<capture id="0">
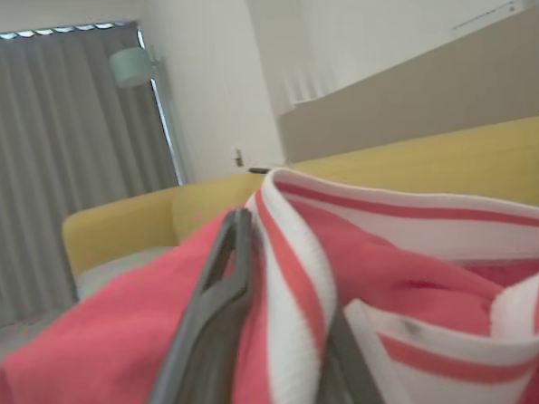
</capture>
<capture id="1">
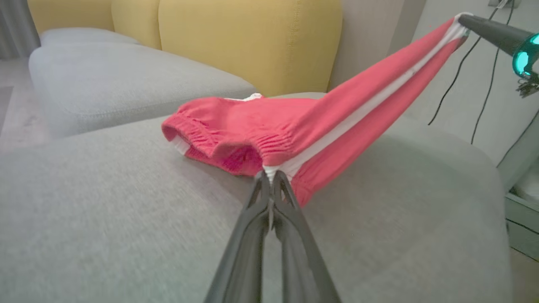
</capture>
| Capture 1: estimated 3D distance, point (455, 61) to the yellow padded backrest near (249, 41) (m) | 0.78 |
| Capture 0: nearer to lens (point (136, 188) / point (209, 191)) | point (209, 191) |
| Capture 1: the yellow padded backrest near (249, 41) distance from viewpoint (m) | 0.76 |
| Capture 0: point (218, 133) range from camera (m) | 2.53 |
